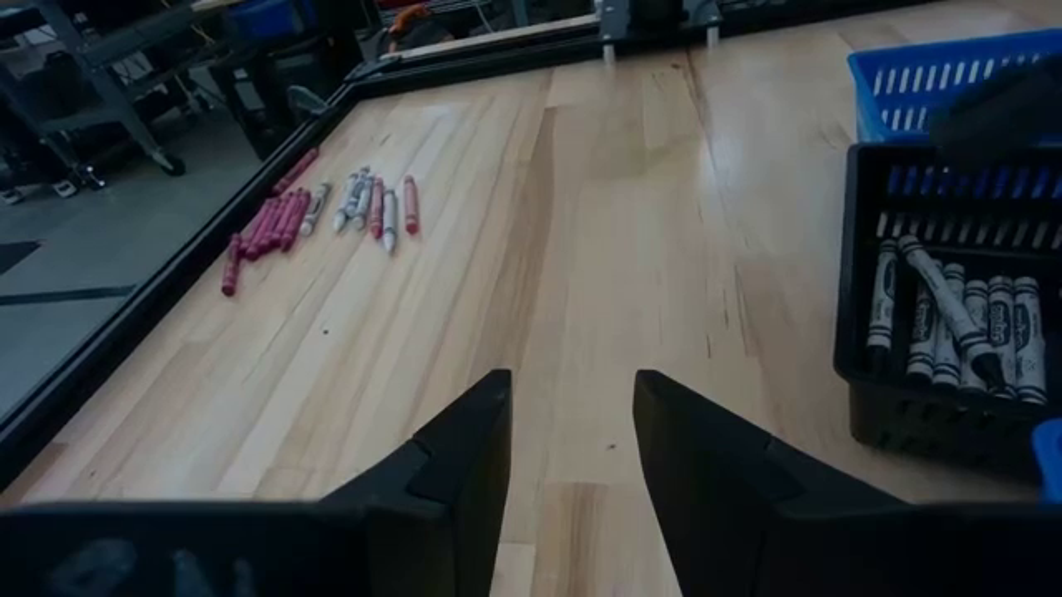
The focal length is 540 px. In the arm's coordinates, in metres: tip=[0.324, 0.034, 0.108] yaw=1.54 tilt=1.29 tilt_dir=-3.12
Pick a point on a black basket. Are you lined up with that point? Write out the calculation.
Black basket: at (946, 332)
Where the gripper would land if it went straight down: below the image
Gap right in the image ≈ 0.144 m
Gap up in the image ≈ 0.093 m
Image right, in the arm's axes = (cos(yaw), sin(yaw)) = (cos(1.54), sin(1.54)) = (0.031, 1.000)
Image up, in the arm's axes = (-sin(yaw), cos(yaw)) = (-1.000, 0.031)
Move = gap right · image right + gap up · image up = 0.144 · (0.031, 1.000) + 0.093 · (-1.000, 0.031) = (-0.089, 0.147) m
Target = tip + move = (0.324, 0.034) + (-0.089, 0.147) = (0.235, 0.181) m
Distance to move = √((-0.089)² + 0.147²) = 0.172 m
Lined up (within 0.02 m)? 0.172 ≥ 0.02, so no
